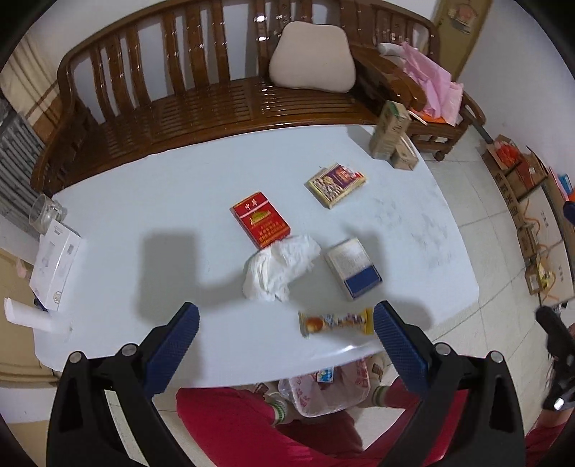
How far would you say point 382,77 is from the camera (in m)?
0.63

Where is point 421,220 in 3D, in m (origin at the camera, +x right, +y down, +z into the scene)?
(0.267, -0.043, 0.374)

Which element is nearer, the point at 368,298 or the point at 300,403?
the point at 368,298

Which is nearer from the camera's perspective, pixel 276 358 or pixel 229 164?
pixel 276 358

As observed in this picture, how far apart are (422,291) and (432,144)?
3.752 ft

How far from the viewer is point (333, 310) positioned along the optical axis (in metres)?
0.31

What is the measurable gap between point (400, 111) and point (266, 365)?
1.574 feet

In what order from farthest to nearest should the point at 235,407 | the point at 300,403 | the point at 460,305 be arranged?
the point at 300,403, the point at 235,407, the point at 460,305

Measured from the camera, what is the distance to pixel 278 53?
29.27 inches

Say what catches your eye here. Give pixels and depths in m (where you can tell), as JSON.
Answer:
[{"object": "glass jar", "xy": [45, 212]}, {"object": "white-and-blue box", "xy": [354, 268], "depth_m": 0.314}, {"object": "red cigarette pack", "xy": [260, 219], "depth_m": 0.337}, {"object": "wooden bench", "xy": [216, 108], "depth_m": 0.805}, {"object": "beige cushion", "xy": [313, 59], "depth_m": 0.748}, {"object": "patterned flat packet", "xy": [336, 184], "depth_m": 0.361}]

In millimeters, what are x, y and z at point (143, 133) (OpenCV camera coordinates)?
(-645, -494, 759)

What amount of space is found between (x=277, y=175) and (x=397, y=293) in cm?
29.8

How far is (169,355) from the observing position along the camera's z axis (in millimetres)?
76

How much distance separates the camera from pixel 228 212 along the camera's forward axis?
36.3cm

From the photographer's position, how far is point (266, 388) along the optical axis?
61.1 cm

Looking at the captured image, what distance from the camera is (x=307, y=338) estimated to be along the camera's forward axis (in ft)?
0.96

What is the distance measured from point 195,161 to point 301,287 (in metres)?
0.33

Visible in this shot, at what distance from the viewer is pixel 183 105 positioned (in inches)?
32.41
